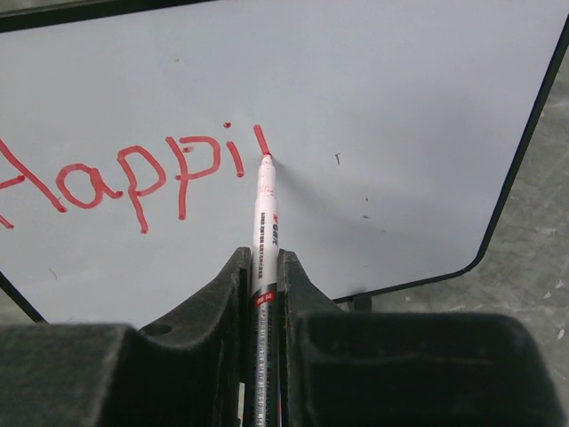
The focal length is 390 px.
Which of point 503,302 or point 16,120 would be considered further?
point 503,302

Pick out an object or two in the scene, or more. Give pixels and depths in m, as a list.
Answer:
- board (407, 99): 0.179 m
- white marker (264, 214): 0.157 m

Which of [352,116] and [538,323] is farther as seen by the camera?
[538,323]

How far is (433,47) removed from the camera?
0.536ft

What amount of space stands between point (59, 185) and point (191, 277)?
0.304ft

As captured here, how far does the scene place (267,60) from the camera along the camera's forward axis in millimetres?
157

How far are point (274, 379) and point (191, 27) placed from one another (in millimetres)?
125

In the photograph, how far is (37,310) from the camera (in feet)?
0.750

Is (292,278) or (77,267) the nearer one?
(292,278)

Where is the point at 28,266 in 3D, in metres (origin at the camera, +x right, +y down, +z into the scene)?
(-0.140, 0.029, 0.209)

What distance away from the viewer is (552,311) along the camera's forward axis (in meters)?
0.315

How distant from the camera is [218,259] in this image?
231 millimetres

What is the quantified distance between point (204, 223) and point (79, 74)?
93 millimetres

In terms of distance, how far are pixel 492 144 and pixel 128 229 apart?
7.85 inches

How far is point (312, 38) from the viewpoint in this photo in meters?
0.154

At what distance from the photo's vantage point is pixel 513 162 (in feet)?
0.712

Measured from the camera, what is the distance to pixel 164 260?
0.734ft

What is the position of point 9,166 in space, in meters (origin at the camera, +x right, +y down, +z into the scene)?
(-0.121, -0.021, 0.168)
